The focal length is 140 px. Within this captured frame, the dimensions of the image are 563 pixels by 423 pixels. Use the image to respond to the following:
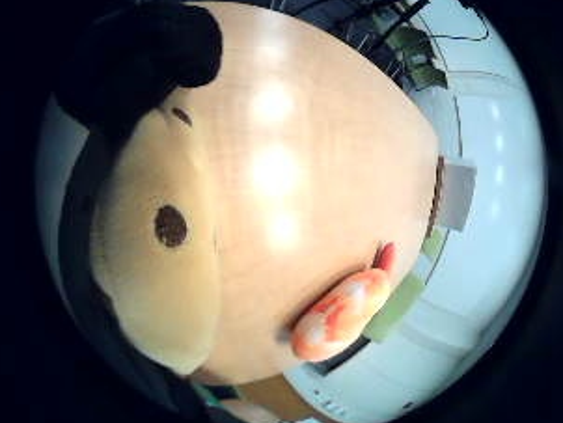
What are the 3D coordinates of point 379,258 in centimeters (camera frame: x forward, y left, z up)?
(12.4, -10.2, -5.1)

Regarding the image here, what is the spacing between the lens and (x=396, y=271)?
18.9 cm

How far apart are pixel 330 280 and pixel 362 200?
0.193ft

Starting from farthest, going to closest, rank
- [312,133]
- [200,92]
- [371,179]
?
[371,179]
[312,133]
[200,92]

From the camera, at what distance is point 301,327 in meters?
0.08

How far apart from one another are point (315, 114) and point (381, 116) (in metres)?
0.06

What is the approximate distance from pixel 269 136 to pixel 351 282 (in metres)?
0.10

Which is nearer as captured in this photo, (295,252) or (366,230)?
(295,252)

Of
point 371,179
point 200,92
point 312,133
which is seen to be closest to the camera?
point 200,92

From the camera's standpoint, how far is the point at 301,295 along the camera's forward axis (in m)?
0.08

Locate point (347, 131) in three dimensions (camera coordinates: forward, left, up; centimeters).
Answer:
(5.7, -3.2, 3.8)

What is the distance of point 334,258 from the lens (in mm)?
81

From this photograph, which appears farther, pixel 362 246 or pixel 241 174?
pixel 362 246

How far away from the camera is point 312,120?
47mm

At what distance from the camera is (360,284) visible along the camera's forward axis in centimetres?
8.4

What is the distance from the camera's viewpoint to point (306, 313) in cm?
8.8

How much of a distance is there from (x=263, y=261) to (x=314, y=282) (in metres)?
0.04

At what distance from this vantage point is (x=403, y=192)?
0.359 ft

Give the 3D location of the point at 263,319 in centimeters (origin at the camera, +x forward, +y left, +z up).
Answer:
(7.0, 1.1, -6.3)

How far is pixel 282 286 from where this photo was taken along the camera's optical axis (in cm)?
6.7

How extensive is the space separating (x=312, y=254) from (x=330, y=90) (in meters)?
0.08

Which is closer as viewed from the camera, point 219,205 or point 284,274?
point 219,205

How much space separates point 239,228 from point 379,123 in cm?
9.9
